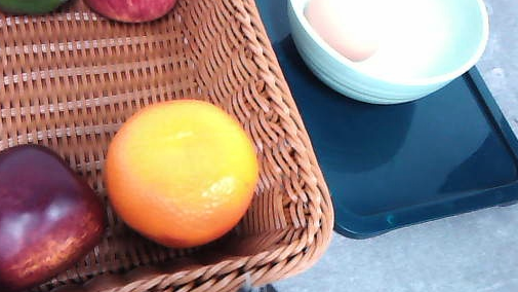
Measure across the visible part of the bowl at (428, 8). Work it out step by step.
True size ≈ 13.5 cm
Edge pixels: (289, 22), (487, 22)
Size in pixels = 487 - 289 = 198 px
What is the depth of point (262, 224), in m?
0.26
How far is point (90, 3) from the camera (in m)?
0.30
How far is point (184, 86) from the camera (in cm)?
30.9
